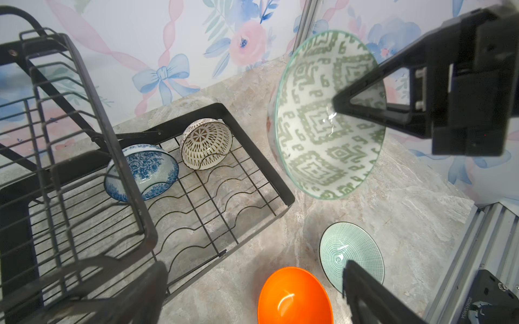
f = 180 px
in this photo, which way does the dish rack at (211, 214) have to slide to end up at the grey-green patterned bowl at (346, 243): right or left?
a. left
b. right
b
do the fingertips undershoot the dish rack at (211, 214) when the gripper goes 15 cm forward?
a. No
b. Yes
b
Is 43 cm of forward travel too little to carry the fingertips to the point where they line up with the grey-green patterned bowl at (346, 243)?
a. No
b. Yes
a
